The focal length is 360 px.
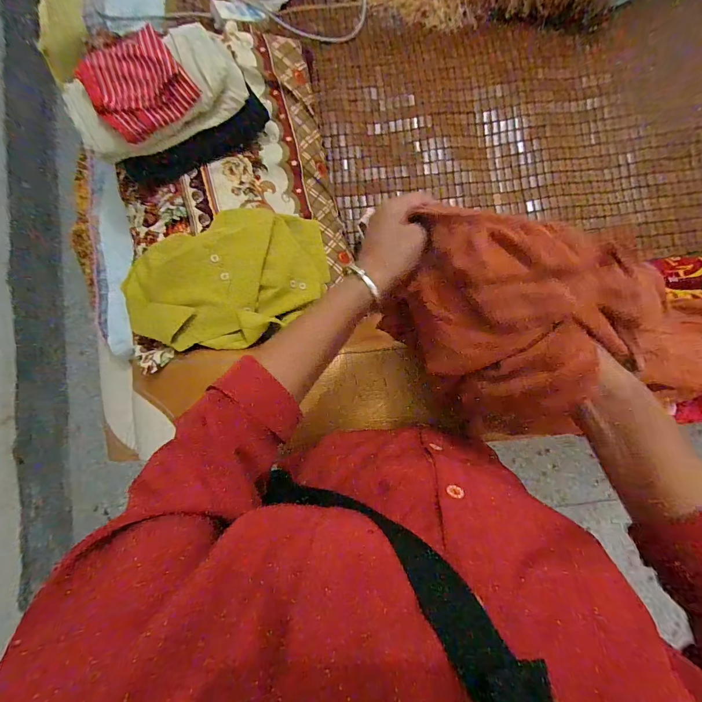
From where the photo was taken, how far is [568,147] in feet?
2.718

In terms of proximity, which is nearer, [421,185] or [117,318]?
[117,318]

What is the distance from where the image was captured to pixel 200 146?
648 mm

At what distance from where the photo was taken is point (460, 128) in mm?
834

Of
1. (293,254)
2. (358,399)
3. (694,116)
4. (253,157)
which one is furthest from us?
(694,116)

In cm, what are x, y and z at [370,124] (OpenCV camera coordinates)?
(4.6, -52.7, 83.9)

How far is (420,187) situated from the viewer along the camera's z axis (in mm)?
824

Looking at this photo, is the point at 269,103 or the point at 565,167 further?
the point at 565,167

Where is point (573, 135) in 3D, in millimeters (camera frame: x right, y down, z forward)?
(513, -496, 830)

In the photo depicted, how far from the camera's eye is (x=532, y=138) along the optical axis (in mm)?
834

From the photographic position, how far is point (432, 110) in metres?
0.842

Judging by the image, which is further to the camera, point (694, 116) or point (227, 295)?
point (694, 116)

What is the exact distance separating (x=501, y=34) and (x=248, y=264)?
876 mm

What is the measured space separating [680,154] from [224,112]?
3.111 ft

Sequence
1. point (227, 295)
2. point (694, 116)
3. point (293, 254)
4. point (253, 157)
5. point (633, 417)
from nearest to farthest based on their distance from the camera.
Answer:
1. point (633, 417)
2. point (227, 295)
3. point (293, 254)
4. point (253, 157)
5. point (694, 116)

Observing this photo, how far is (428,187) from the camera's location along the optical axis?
822mm

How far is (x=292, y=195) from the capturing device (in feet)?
2.296

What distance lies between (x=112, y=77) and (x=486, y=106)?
29.79 inches

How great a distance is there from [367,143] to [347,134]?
0.049 meters

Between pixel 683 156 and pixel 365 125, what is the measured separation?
69.8cm

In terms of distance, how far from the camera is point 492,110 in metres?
0.840

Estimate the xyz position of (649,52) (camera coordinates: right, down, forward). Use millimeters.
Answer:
(704, -705, 851)

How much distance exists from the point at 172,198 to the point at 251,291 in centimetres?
24.6
